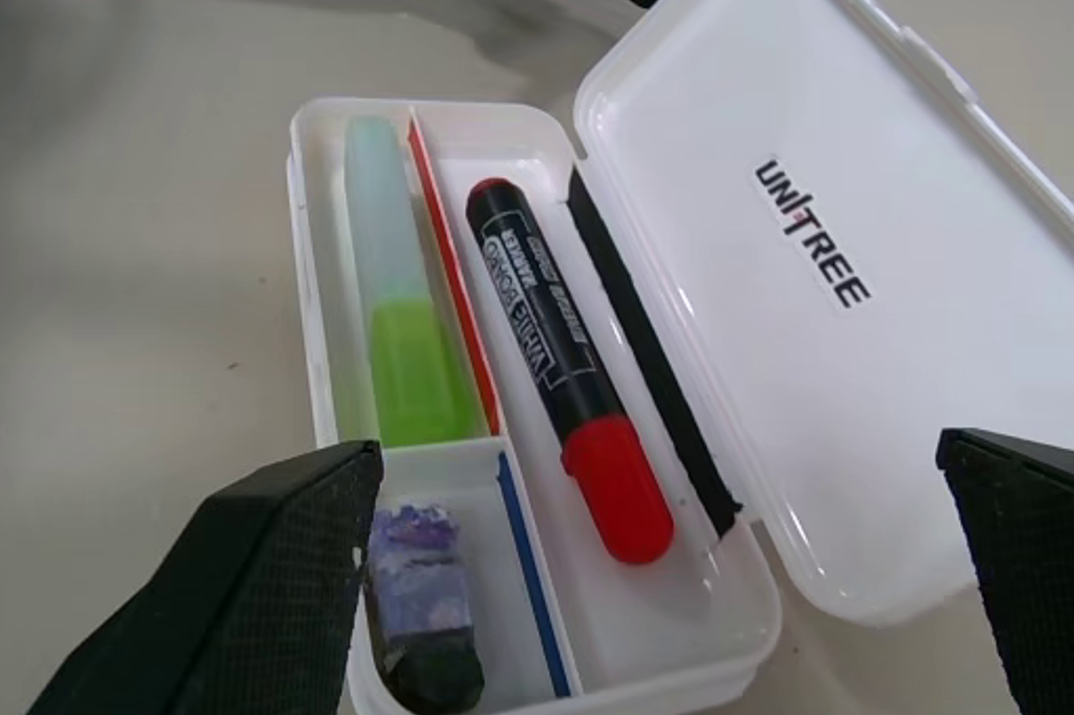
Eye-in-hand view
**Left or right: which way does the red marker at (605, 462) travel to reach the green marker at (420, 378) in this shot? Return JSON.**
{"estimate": "left"}

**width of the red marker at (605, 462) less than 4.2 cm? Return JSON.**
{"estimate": true}

